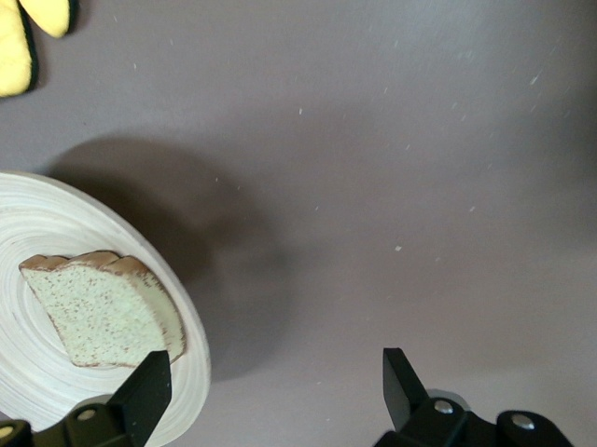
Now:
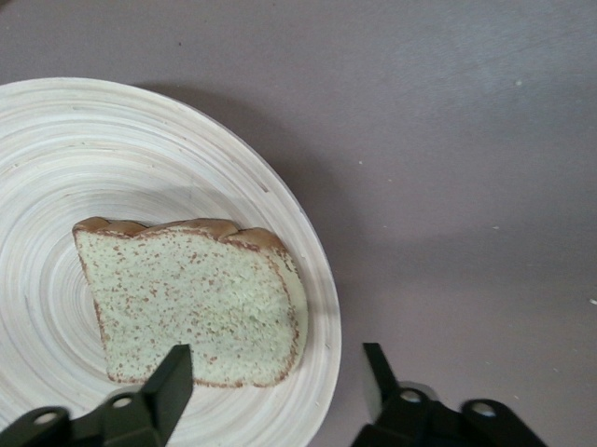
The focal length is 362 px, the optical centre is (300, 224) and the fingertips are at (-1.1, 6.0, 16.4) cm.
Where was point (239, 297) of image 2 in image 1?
[124, 307]
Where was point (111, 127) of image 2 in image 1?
[17, 198]
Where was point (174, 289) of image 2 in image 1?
[88, 303]
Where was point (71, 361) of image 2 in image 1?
[53, 353]
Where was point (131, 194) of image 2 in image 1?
[51, 237]
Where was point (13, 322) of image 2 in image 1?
[10, 330]
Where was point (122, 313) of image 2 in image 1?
[66, 320]
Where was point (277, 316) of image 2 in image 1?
[148, 318]
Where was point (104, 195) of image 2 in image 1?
[35, 240]
